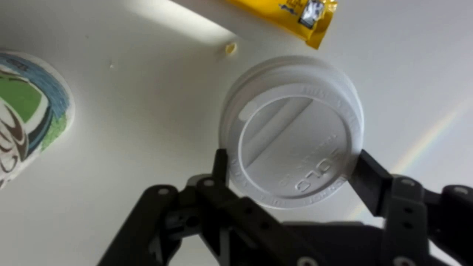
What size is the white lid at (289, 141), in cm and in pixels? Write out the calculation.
Real span ≈ 9.3 cm
Opposite edges: (285, 208), (296, 56)
Apparent span = √((296 − 285)² + (208 − 56)²) = 152 px
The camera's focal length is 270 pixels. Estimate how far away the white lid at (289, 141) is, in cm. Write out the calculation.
Distance from the camera = focal length × real span / apparent span = 270 × 9.3 / 152 = 16.5 cm
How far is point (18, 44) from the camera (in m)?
0.166
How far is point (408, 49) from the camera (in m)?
0.168
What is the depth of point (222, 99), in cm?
18.0
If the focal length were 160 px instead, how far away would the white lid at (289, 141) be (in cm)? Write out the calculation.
Distance from the camera = focal length × real span / apparent span = 160 × 9.3 / 152 = 9.8 cm
